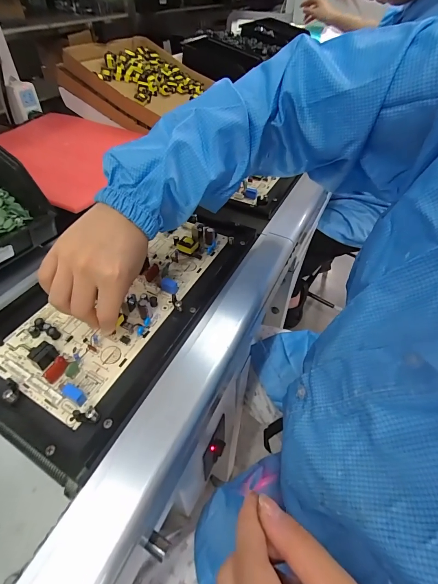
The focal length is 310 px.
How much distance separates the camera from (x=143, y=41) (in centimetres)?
69.7

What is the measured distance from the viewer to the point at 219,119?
265 millimetres

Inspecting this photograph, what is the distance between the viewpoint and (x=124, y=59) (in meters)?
0.64

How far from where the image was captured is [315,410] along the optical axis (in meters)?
0.26

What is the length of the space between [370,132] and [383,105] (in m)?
0.02

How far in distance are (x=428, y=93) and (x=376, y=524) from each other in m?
0.29

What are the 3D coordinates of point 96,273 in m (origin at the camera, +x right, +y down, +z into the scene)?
(-0.102, -0.018, 0.253)

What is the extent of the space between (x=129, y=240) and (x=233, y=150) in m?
0.13

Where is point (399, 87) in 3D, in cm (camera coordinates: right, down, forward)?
(14.1, -16.2, 22.6)

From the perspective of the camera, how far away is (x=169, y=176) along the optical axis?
24.7 cm

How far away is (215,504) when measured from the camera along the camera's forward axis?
0.45 metres

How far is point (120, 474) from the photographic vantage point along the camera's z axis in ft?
1.64

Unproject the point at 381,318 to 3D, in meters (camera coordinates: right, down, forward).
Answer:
(0.115, 0.016, 0.228)

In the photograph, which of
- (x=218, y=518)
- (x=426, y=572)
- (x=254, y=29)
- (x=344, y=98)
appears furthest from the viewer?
(x=254, y=29)

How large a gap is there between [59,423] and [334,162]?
348 millimetres

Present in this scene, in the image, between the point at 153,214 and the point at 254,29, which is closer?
the point at 153,214

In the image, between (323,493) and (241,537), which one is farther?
(323,493)

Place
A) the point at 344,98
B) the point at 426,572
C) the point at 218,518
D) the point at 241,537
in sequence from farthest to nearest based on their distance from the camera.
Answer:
the point at 218,518 > the point at 344,98 > the point at 241,537 > the point at 426,572

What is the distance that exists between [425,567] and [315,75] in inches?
13.37

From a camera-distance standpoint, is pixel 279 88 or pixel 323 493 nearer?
pixel 323 493

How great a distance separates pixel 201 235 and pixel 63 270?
0.20 meters

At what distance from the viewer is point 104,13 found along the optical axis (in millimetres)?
1686

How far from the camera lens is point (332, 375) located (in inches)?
10.00
